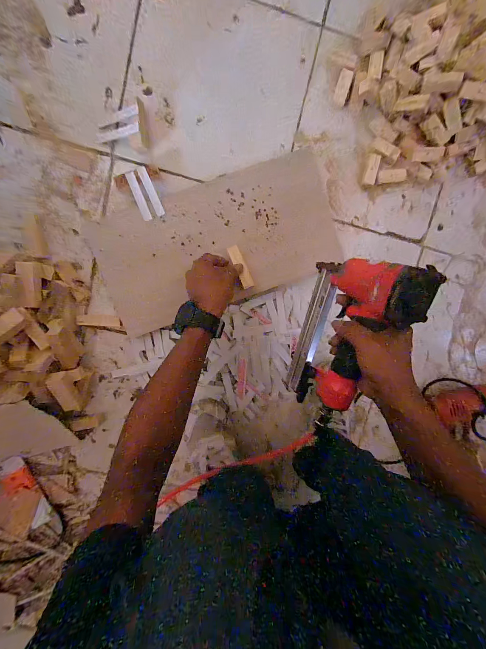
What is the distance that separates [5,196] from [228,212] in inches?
15.01

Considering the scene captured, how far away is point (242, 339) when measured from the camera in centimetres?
46.5

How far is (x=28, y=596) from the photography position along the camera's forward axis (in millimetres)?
509

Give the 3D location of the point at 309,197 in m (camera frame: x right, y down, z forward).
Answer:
(0.125, -0.235, 0.472)

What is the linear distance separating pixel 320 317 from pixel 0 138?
23.68 inches

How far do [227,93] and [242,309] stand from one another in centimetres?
37.3

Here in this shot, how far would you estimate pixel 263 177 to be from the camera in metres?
0.445

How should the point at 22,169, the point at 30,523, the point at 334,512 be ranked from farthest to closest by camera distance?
1. the point at 30,523
2. the point at 22,169
3. the point at 334,512

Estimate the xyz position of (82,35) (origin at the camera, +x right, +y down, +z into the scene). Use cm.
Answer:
(-25.7, -46.3, 40.5)

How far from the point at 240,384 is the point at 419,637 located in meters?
0.359

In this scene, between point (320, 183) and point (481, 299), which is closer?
point (320, 183)

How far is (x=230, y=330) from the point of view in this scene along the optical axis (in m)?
0.458

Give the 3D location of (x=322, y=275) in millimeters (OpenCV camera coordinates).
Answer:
(117, -72, 374)

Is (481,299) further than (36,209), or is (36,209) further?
(481,299)

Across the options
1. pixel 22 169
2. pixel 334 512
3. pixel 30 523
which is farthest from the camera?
pixel 30 523

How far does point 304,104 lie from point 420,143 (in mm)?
214

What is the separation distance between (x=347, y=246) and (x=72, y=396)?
59.4cm

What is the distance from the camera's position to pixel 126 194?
1.438 ft

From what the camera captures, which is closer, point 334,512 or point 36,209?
point 334,512

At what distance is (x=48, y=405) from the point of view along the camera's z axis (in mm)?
454

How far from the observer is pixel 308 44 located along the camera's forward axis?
431mm

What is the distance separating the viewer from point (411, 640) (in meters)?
0.259

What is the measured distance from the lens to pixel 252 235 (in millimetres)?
454
